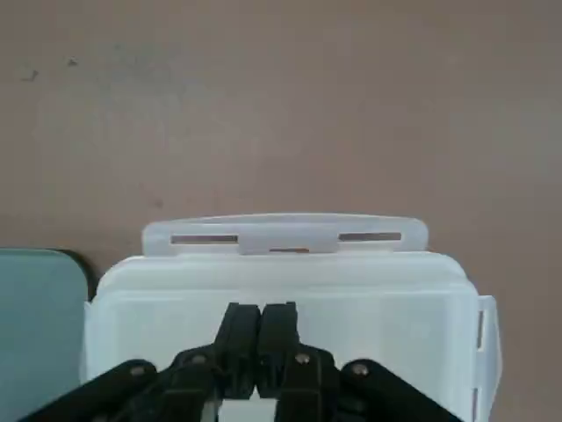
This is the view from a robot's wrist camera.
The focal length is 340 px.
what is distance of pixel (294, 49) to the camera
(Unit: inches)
around 11.8 inches
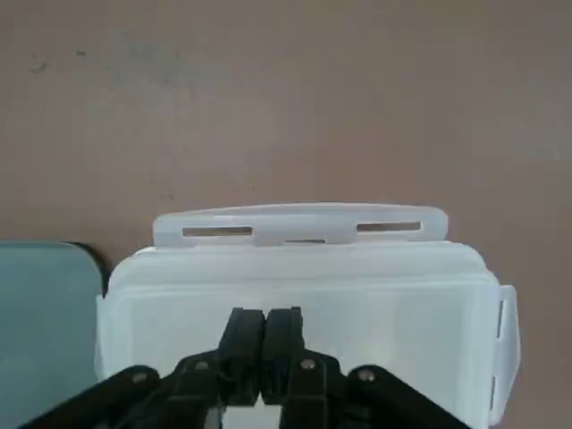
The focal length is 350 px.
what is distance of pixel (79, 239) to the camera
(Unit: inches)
around 11.8 inches
